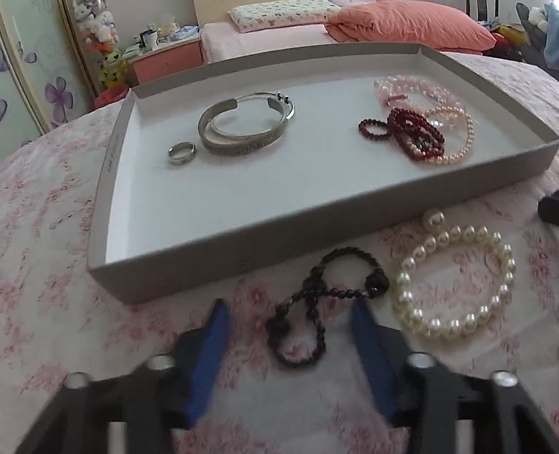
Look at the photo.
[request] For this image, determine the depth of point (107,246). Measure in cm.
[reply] 13.2cm
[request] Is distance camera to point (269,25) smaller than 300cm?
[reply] yes
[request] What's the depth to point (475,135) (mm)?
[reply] 202mm
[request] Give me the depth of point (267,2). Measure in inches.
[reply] 62.2in
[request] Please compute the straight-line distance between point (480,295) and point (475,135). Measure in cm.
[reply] 15.3cm
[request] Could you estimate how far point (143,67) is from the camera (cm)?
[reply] 151.8cm
